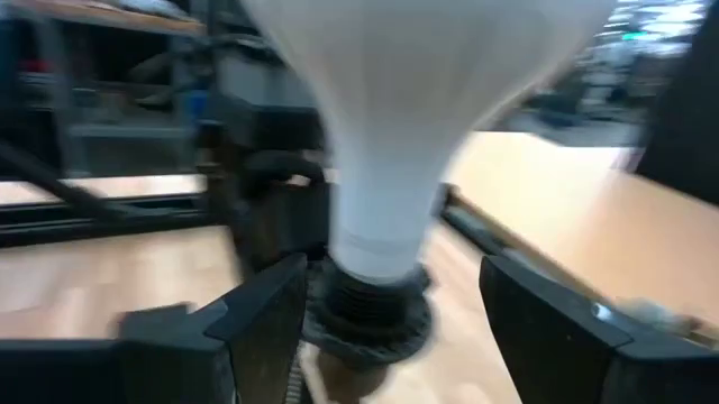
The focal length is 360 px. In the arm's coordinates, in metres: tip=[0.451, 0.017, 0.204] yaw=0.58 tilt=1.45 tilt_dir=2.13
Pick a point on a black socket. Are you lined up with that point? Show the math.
Black socket: pixel (365, 320)
Spot straight below the gripper: (381, 335)
Offset right in the image ≈ -0.006 m
Offset up in the image ≈ 0.004 m
Image right, in the arm's axes = (cos(yaw), sin(yaw)) = (cos(0.58), sin(0.58)) = (0.836, 0.548)
Image up, in the arm's axes = (-sin(yaw), cos(yaw)) = (-0.548, 0.836)
Move = offset right × image right + offset up × image up = -0.006 × (0.836, 0.548) + 0.004 × (-0.548, 0.836) = (-0.007, 0.000) m
New position = tip + move = (0.451, 0.017) + (-0.007, 0.000) = (0.444, 0.017) m
Length of the move = √((-0.007)² + 0.000²) = 0.007 m
Lined up (within 0.02 m)? 0.007 < 0.02, so yes
